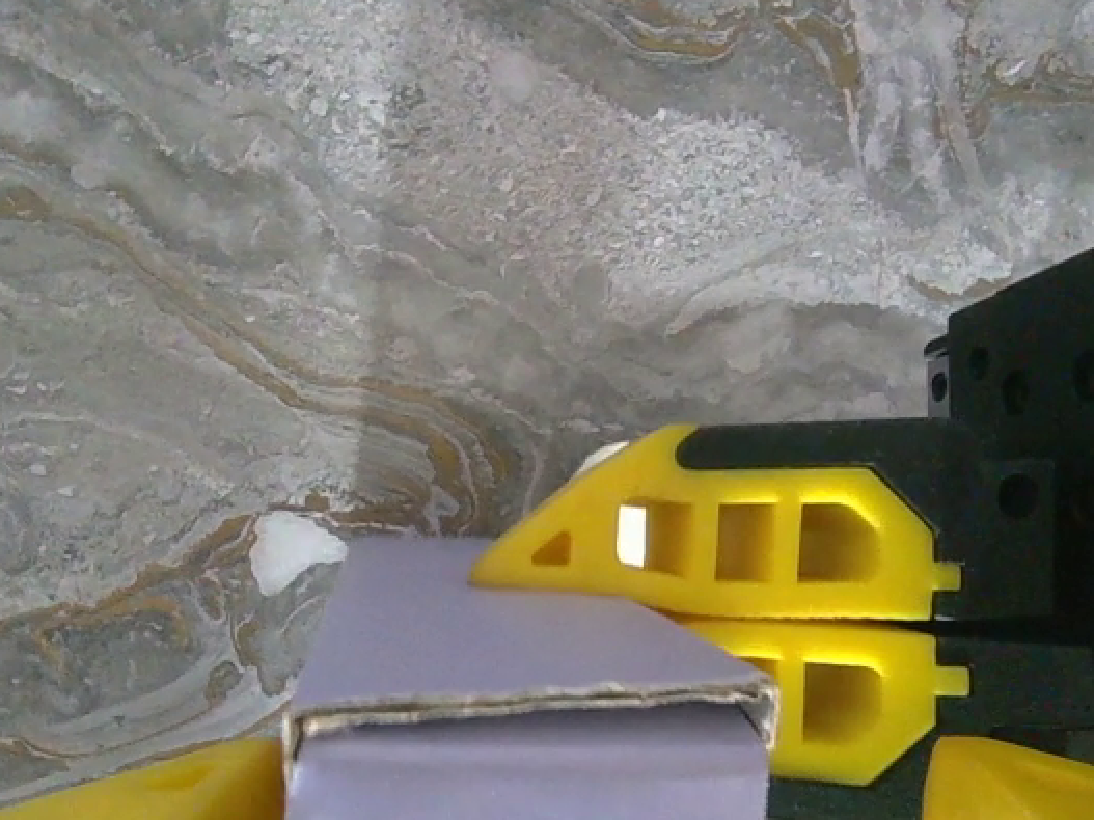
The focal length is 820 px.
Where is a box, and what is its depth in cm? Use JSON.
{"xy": [530, 771], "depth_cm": 6.5}
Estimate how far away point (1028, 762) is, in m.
0.081
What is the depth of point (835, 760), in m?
0.103
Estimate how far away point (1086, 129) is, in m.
0.262
